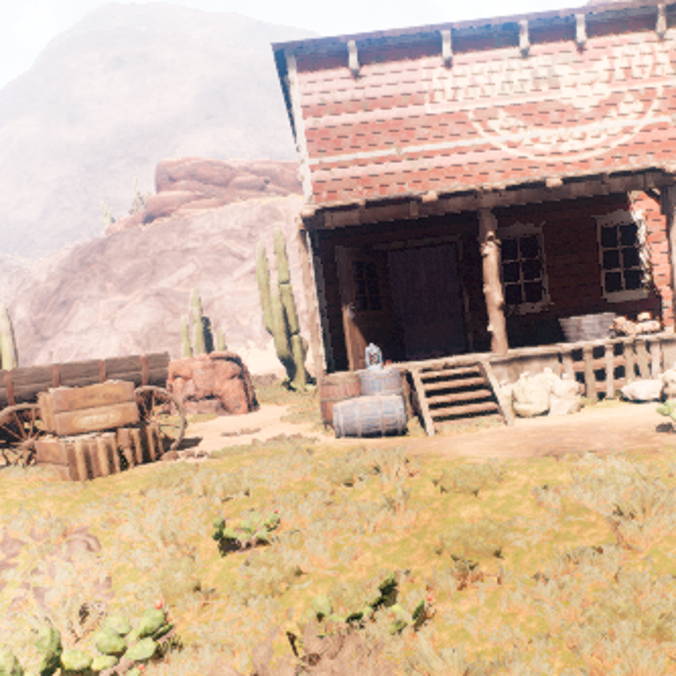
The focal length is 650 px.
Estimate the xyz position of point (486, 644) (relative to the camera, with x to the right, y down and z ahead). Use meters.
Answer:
(1.05, 2.17, 4.35)

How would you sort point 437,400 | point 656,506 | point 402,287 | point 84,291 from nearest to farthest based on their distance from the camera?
point 656,506, point 437,400, point 402,287, point 84,291

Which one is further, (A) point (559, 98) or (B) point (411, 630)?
(A) point (559, 98)

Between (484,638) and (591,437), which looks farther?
(591,437)

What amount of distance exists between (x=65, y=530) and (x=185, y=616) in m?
2.12

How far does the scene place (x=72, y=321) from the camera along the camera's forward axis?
48.1 meters

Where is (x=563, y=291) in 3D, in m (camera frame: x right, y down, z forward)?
(4.47, -0.88, 12.82)

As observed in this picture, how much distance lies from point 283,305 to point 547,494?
552 inches

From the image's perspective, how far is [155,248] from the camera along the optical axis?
48165mm

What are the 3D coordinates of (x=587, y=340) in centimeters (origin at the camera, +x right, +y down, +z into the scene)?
(453, 7, 1162)

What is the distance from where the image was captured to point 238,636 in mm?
4820

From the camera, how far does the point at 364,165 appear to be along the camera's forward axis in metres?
12.9

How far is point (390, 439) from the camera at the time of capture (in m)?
8.84

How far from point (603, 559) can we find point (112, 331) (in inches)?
1705

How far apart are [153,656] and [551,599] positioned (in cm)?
311

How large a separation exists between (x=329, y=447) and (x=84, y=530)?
3.10 meters

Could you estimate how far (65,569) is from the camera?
621 centimetres

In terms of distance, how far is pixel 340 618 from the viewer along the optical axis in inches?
188

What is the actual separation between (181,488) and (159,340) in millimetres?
35575

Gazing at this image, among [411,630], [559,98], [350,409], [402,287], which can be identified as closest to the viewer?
[411,630]

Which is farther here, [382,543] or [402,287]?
[402,287]

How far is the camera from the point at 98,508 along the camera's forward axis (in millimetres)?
7229

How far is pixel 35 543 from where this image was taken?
22.1 feet
